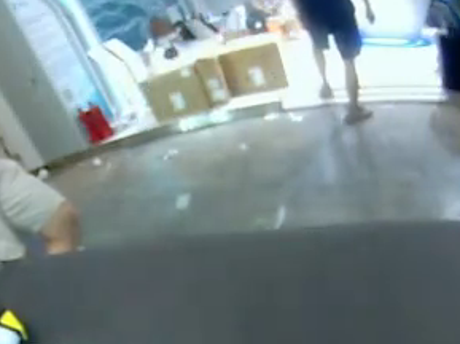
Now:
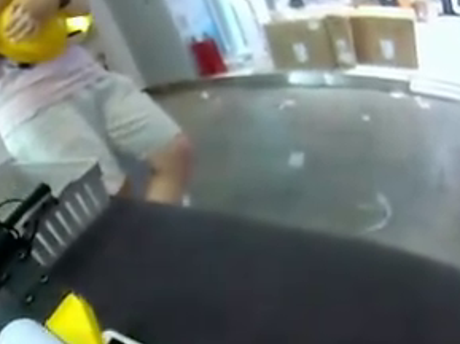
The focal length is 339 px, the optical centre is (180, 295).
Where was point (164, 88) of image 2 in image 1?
[60, 162]
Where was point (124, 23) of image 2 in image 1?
[16, 104]
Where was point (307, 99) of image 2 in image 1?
[189, 144]
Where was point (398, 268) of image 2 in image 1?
[186, 247]
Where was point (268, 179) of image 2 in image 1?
[159, 225]
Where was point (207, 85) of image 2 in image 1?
[98, 151]
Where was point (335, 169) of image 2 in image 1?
[218, 201]
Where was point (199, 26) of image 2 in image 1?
[84, 96]
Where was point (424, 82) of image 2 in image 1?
[294, 97]
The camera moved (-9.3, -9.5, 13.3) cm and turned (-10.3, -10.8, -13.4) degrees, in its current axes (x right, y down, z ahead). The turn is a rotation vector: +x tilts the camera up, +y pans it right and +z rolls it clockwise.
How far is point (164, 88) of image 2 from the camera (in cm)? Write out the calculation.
Same point in image 1: (60, 162)
Lens distortion: too large to triangulate
Depth: about 296.5 cm
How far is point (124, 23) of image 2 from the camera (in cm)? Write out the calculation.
Same point in image 1: (16, 104)
Lens distortion: too large to triangulate
Depth: about 236.4 cm
